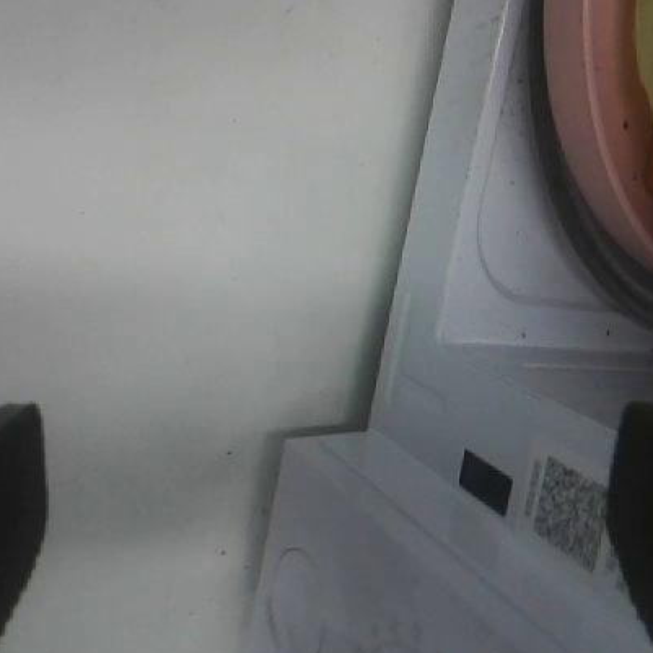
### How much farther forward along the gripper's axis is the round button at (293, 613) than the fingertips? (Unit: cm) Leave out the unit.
12.0

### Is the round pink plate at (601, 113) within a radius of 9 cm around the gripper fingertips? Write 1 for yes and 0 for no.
0

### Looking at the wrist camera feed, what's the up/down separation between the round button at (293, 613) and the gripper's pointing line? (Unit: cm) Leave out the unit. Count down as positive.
+14.7

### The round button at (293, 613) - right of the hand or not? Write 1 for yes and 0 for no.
0

